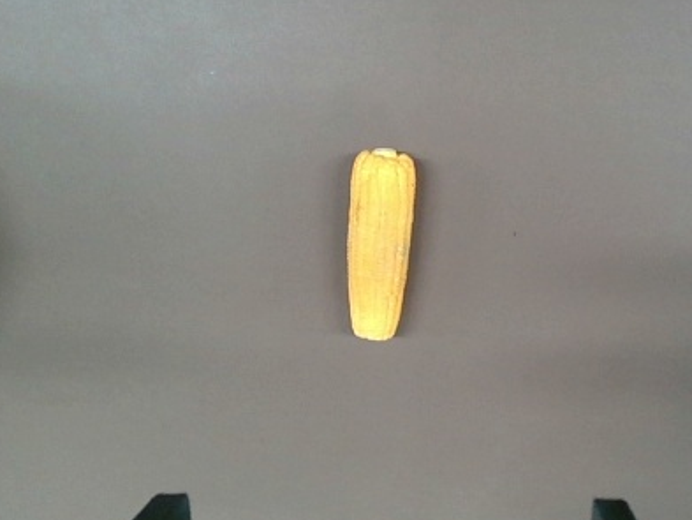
[request] How much lateral travel brings the tool tip in line with the yellow corn cob (meters)? Answer in JSON. Use signs: + is right.
[reply] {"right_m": -0.033}
[request] Robot, how far up or down in your own frame do you need to shift to line up with the yellow corn cob (meters)? Answer in JSON. Use signs: + is down.
[reply] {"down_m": -0.063}
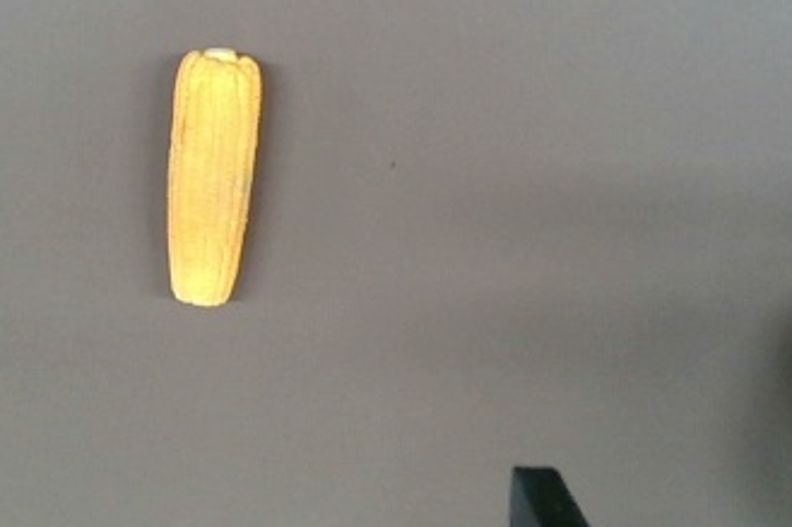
[request] How much lateral travel brings the tool tip in line with the yellow ribbed corn cob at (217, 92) (meters)? Answer in JSON. Count right as positive.
[reply] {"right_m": -0.036}
[request] Robot, how far up or down in your own frame do you need to shift to line up with the yellow ribbed corn cob (meters)? Answer in JSON. Count down as positive.
[reply] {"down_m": -0.050}
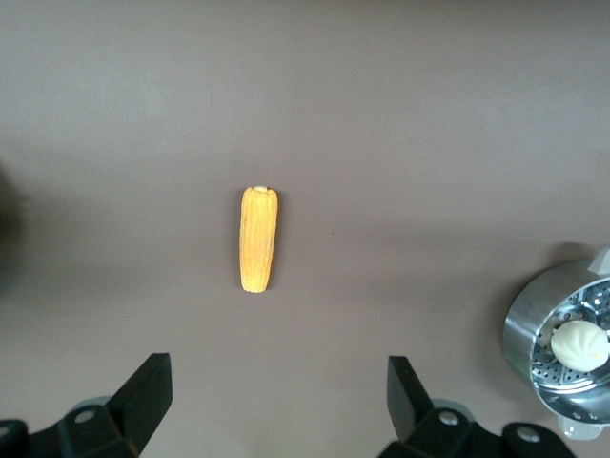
[request] How much lateral travel brings the tool tip in line with the yellow ribbed corn cob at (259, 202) (meters)? Answer in JSON. Use signs: + is right.
[reply] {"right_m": -0.051}
[request] Robot, how far up or down in your own frame do you need to shift to line up with the yellow ribbed corn cob (meters)? Answer in JSON. Positive means down.
[reply] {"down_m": -0.057}
